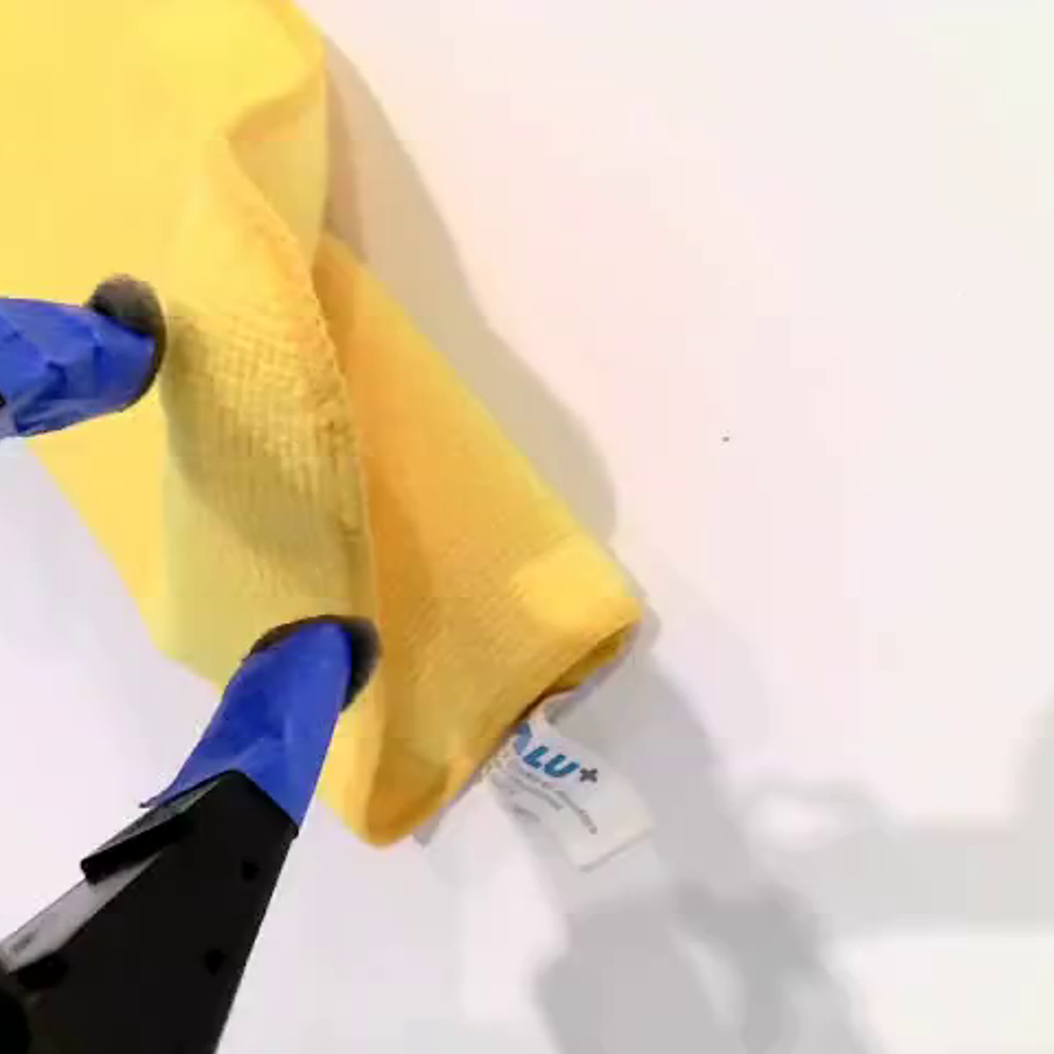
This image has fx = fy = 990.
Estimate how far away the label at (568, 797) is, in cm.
18.4
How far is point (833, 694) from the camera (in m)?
0.168
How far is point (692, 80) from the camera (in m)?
0.165
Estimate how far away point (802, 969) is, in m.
0.177
